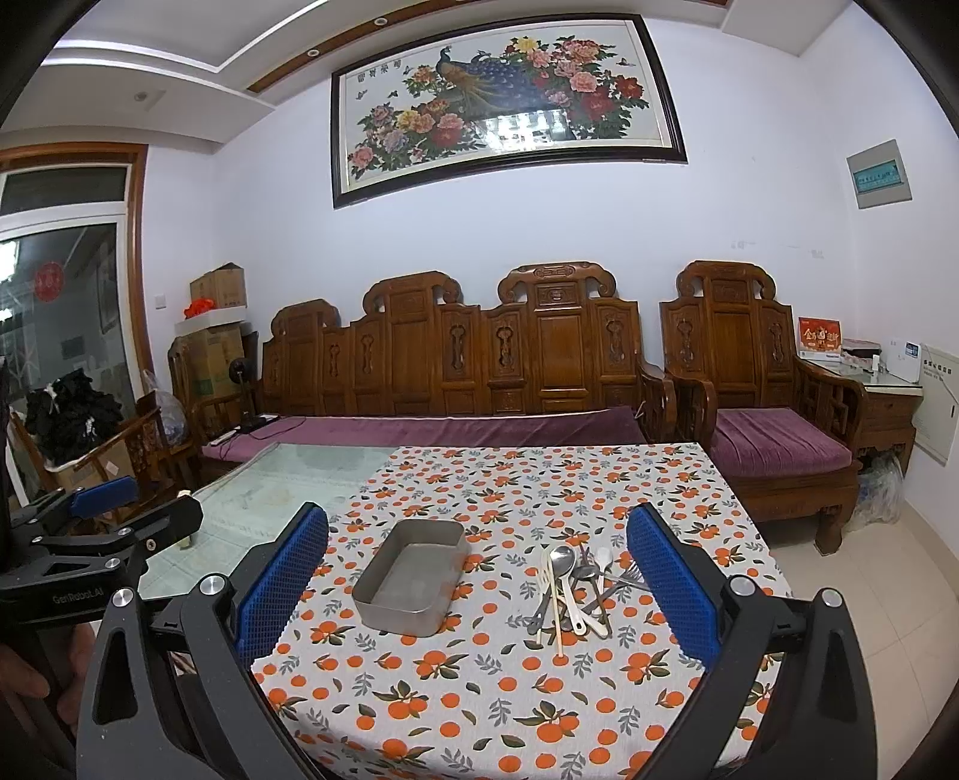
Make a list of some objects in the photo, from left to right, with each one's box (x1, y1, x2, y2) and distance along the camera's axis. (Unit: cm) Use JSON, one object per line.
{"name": "clear plastic bag", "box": [142, 370, 189, 445], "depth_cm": 154.8}
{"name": "cardboard box", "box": [182, 324, 244, 400], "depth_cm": 174.1}
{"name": "cardboard box", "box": [190, 263, 247, 308], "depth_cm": 187.7}
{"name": "black fan", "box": [228, 358, 272, 434], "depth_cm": 176.1}
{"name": "carved wooden sofa", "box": [262, 262, 675, 436], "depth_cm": 155.9}
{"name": "gray rectangular container", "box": [352, 519, 469, 637], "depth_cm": 50.9}
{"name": "metal spoon", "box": [550, 544, 587, 636], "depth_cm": 51.1}
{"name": "wooden armchair", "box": [661, 261, 866, 554], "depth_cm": 99.8}

